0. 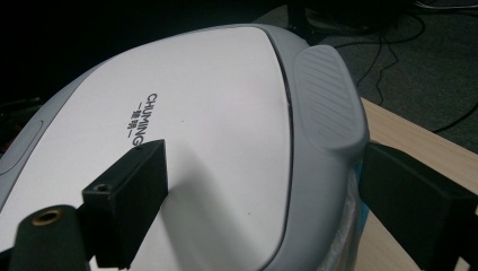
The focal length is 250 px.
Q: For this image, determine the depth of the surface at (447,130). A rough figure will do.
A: Looks like 1.0 m.
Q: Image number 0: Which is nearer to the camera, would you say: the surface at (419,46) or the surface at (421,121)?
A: The surface at (421,121), I think.
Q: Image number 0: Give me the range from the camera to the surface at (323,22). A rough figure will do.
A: I'd say 1.6 m.
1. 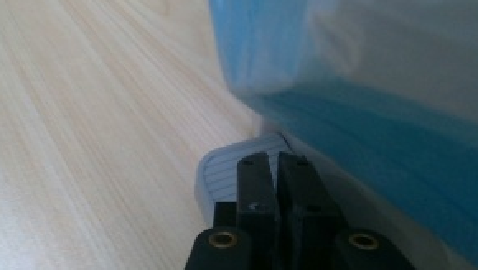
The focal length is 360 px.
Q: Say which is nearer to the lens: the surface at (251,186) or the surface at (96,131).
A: The surface at (251,186) is closer.
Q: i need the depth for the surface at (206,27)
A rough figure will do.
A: Its depth is about 0.2 m.
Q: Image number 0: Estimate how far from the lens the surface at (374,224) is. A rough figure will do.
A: Roughly 0.3 m.
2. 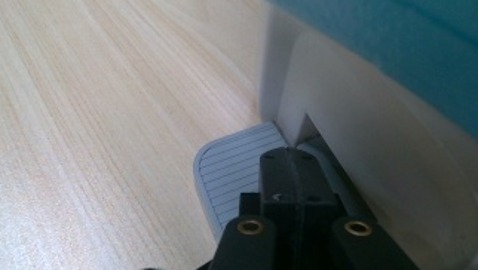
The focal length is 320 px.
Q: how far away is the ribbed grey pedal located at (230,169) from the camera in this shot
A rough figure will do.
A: Somewhere near 0.1 m.
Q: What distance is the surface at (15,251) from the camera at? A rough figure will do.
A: Close to 0.1 m.
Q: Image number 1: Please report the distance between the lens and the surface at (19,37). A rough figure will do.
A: About 0.2 m.
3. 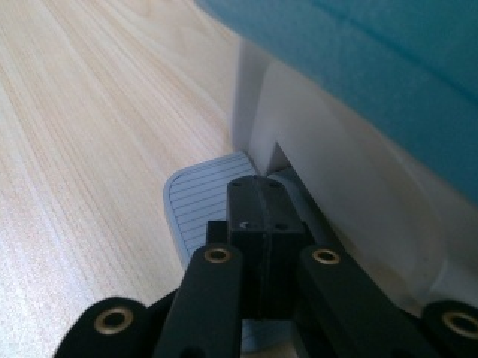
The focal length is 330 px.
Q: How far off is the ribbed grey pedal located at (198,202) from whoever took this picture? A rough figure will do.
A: Maybe 0.1 m.
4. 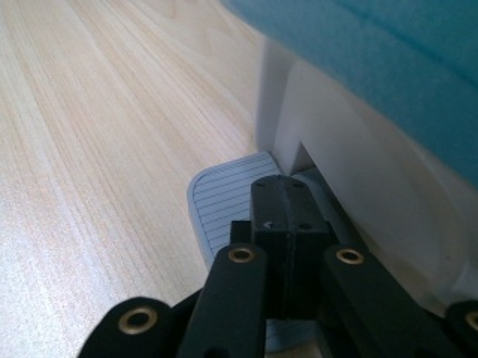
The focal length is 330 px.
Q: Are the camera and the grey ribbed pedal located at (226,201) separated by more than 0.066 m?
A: yep
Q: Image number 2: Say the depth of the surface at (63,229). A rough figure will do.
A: Approximately 0.1 m.
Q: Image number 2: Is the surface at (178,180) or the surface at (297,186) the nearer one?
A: The nearer one is the surface at (297,186).
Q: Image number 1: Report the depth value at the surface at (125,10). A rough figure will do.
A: About 0.2 m.
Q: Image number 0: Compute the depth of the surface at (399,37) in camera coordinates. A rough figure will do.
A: 1.4 m, roughly.
